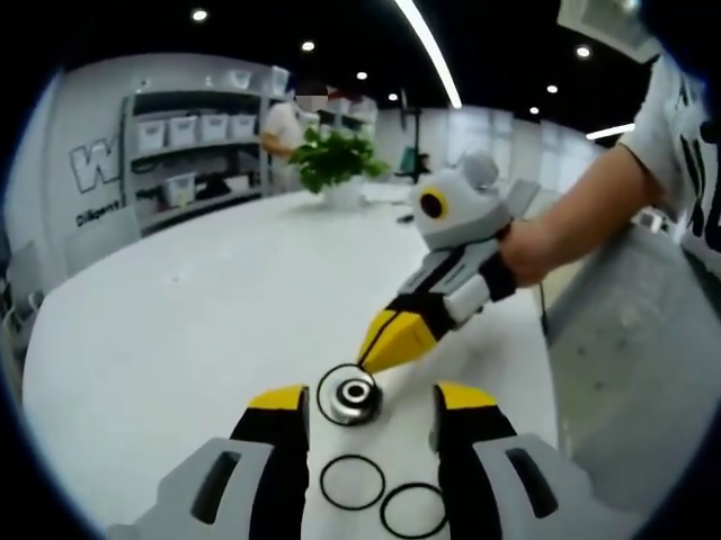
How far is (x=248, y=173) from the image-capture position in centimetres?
230.6

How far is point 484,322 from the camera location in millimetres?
274

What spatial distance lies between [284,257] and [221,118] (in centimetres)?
210.1

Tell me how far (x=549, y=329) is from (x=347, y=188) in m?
0.75

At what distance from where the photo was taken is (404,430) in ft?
0.51

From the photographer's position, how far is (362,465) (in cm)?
12.7

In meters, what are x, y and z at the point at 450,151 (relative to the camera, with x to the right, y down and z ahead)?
(1.777, -2.733, 4.495)

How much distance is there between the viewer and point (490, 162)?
0.17 meters

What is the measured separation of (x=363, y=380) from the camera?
0.584 ft

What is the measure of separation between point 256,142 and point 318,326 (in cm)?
244.7

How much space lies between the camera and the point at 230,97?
5.142 ft

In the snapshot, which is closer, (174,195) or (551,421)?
(551,421)

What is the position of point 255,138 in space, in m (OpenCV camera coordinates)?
(-1.125, -1.374, 1.909)

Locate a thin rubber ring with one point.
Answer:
[321, 394]

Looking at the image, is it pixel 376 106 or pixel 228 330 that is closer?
pixel 228 330

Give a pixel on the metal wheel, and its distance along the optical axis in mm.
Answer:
(355, 396), 164 mm

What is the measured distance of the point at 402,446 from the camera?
5.56 inches

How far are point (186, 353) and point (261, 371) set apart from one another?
10.2 centimetres

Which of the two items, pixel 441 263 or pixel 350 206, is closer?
pixel 441 263
